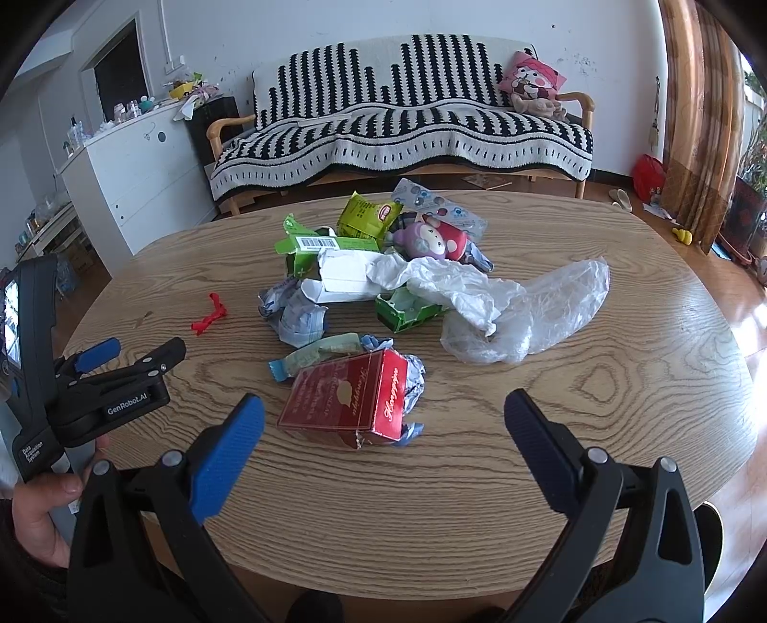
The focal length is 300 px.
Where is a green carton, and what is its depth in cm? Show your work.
Location: (403, 310)
Endpoints: (401, 287), (415, 325)
Size in the image = √((415 − 401)² + (325 − 287)²) = 40 px
Physical size ≈ 3.6 cm
Distance from the camera = focal length × physical size ÷ size in the image = 300 × 3.6 ÷ 40 = 27.0 cm
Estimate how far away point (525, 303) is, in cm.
23.2
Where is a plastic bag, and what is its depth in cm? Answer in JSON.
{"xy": [560, 301], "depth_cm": 21.9}
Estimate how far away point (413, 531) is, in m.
0.154
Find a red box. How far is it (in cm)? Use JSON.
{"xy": [350, 401], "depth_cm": 17.9}
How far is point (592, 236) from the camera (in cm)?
35.3
